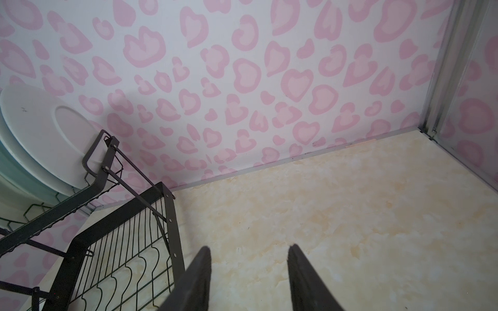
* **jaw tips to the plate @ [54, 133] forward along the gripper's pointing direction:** 18.1cm
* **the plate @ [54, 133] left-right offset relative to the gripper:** 28.9cm to the left
